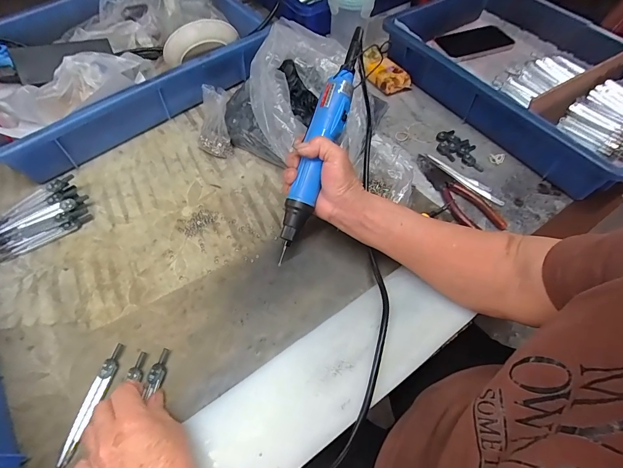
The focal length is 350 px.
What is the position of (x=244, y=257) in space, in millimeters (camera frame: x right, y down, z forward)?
(-83, 29, 430)

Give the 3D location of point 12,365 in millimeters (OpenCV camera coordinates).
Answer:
(-309, 136, 358)

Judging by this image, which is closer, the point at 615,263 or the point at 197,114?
the point at 615,263

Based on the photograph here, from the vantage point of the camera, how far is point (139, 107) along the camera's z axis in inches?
19.56

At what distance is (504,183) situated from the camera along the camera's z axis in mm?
482

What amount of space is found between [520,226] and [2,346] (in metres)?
0.613

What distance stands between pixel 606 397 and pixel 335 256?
0.913ft

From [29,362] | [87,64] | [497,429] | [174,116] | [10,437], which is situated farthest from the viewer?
[174,116]

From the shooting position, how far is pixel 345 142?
1.503 feet

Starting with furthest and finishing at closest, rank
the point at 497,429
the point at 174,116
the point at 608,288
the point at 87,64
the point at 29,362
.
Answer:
the point at 174,116
the point at 87,64
the point at 29,362
the point at 497,429
the point at 608,288

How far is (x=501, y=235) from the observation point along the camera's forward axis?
0.351 meters

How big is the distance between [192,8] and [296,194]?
1.283 feet

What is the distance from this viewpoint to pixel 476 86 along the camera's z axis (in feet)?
1.579

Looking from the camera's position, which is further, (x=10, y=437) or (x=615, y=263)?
(x=10, y=437)

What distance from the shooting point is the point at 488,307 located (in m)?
0.358

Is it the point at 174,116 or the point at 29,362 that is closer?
the point at 29,362

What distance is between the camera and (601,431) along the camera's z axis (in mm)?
189

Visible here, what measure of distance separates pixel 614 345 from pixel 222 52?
55.4cm

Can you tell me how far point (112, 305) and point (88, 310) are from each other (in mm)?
25

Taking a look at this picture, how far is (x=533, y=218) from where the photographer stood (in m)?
0.453

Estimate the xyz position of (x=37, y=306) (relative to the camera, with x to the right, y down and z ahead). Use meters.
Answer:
(-0.306, 0.081, 0.389)

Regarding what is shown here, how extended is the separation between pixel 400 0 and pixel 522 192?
45.3 centimetres

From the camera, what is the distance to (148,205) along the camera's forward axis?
0.467 metres
